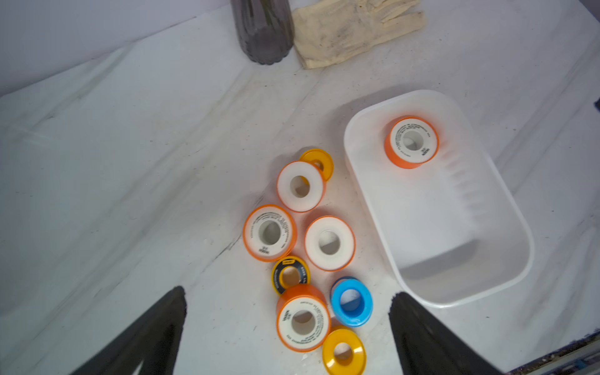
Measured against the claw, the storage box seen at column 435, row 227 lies right.
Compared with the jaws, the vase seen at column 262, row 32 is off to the left.
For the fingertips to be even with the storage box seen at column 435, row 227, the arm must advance 18.6 centimeters.
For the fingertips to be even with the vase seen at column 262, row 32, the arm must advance 34.7 centimeters.
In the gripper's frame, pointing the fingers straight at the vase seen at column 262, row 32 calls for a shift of 5.3 centimeters left and 14.0 centimeters up.
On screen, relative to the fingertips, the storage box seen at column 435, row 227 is higher.
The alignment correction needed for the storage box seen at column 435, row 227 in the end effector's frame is 20.6 centimeters right and 10.4 centimeters down.
